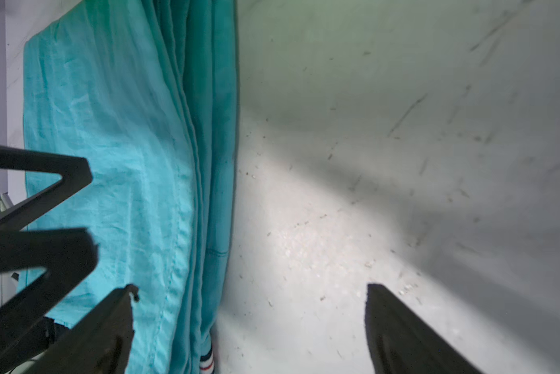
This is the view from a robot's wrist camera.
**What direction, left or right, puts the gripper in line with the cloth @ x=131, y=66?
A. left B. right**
A.

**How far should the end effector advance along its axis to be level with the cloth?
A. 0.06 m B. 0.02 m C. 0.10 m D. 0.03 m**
C.

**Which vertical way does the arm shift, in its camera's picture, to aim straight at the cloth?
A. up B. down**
A.

